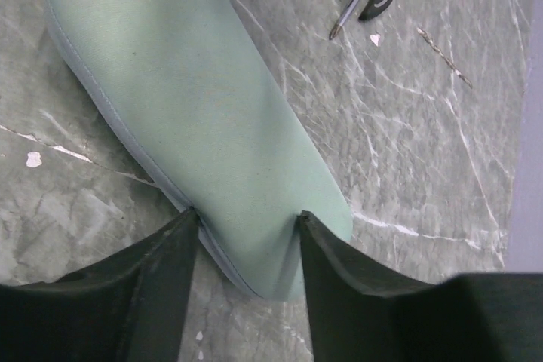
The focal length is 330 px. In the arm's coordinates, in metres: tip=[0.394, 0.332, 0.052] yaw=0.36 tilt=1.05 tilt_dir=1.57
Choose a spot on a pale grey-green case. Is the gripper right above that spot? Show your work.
Pale grey-green case: pixel (161, 56)
Spot straight below the gripper: (245, 220)
Offset right in the image ~ -0.041 m
Offset up in the image ~ 0.067 m
Image right, in the arm's axes = (cos(yaw), sin(yaw)) = (cos(0.36), sin(0.36)) = (0.936, 0.352)
Image up, in the arm's axes = (-sin(yaw), cos(yaw)) = (-0.352, 0.936)
Move = offset right * image right + offset up * image up = -0.041 * (0.936, 0.352) + 0.067 * (-0.352, 0.936) = (-0.062, 0.048) m
Goal = tip + move = (0.394, 0.332) + (-0.062, 0.048) = (0.332, 0.380) m
Length of the move = sqrt((-0.062)**2 + 0.048**2) = 0.078 m
Lined up (within 0.02 m)? 0.078 >= 0.02, so no
